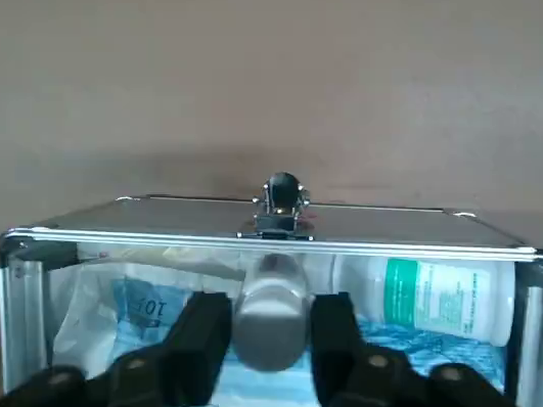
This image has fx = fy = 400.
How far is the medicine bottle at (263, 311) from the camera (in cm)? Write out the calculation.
Real span ~ 2.4 cm
Edges: (235, 308), (309, 316)
Span in pixels = sqrt((309 - 235)**2 + (316 - 308)**2) = 74 px
Distance = focal length * real span / span in pixels = 400 * 2.4 / 74 = 13.0 cm
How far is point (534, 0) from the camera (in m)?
0.264
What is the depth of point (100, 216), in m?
0.211
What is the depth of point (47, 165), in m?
0.296
